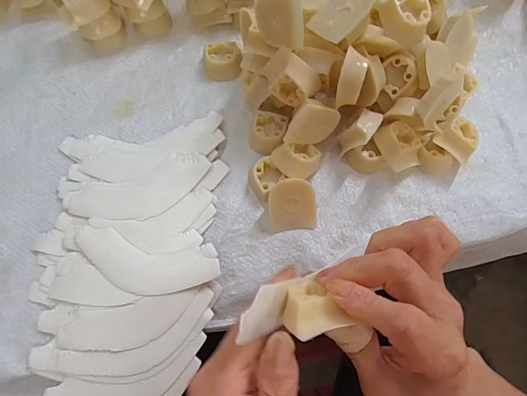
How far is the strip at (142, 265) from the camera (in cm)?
26.6
